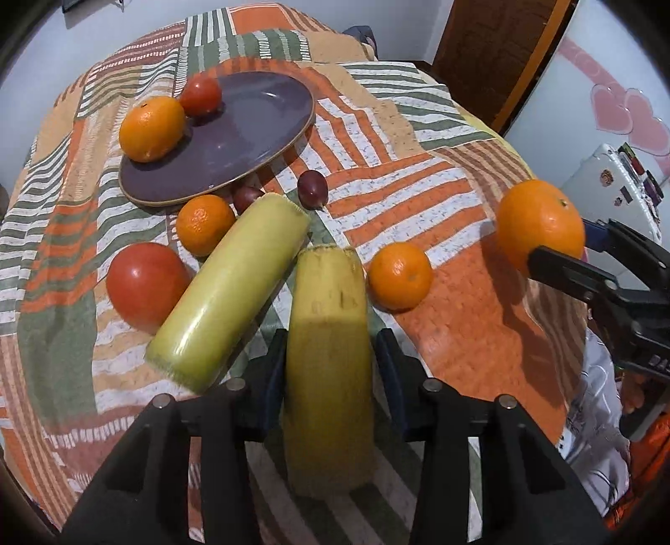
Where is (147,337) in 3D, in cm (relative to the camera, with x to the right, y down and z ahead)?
(-11.0, 3.9, 11.7)

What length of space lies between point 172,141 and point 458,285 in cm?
24.6

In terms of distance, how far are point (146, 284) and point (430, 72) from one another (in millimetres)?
2378

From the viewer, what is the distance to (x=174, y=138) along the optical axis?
16.8 centimetres

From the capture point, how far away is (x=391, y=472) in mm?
88

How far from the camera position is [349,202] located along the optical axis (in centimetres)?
16.4

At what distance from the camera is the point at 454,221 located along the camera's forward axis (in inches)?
6.22

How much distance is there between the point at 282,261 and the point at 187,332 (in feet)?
0.185

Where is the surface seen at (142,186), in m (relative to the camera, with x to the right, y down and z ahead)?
(-0.157, -0.068, 0.157)

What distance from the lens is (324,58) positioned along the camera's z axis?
1.051ft

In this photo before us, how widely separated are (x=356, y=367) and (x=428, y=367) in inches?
1.86

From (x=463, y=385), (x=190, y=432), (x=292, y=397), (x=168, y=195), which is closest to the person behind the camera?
(x=190, y=432)

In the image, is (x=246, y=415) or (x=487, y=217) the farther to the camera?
(x=487, y=217)

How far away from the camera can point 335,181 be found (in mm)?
172

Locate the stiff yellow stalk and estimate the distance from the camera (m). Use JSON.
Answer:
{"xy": [329, 356], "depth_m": 0.092}

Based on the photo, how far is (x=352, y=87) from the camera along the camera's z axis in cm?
23.5

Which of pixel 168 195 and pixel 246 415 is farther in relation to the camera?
pixel 168 195

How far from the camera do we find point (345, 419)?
8.3cm
